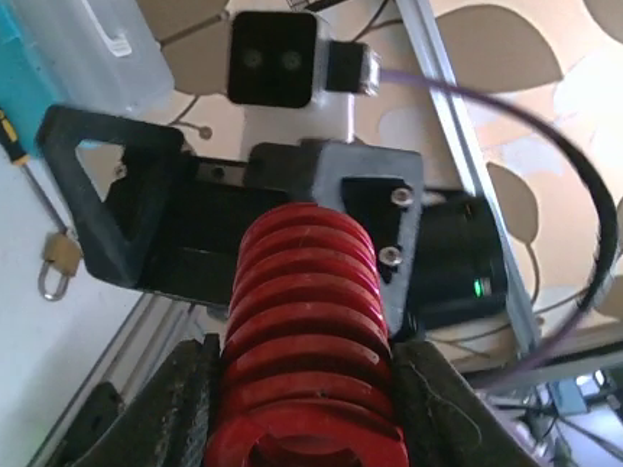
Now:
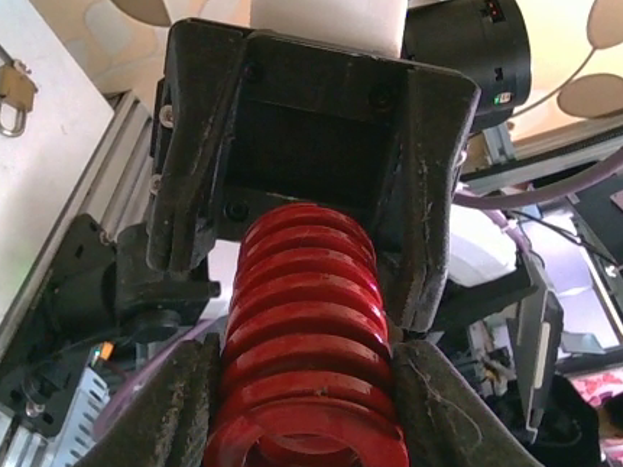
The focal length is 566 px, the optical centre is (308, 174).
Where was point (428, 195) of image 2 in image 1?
moved
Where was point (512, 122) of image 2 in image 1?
[541, 318]
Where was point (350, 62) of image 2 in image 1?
moved
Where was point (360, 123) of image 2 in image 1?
hidden
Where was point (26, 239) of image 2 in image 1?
[47, 405]
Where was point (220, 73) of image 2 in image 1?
moved
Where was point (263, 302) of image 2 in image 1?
on the gripper
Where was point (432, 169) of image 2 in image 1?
moved
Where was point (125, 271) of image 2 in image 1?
hidden
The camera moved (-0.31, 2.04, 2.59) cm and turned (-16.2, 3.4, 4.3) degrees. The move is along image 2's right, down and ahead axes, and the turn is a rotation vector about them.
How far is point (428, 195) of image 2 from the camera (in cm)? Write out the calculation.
Same point in image 1: it moved, so can't triangulate
Depth ~ 13.1 cm
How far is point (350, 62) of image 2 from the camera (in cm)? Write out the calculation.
Same point in image 1: it moved, so can't triangulate
Depth ~ 16.0 cm
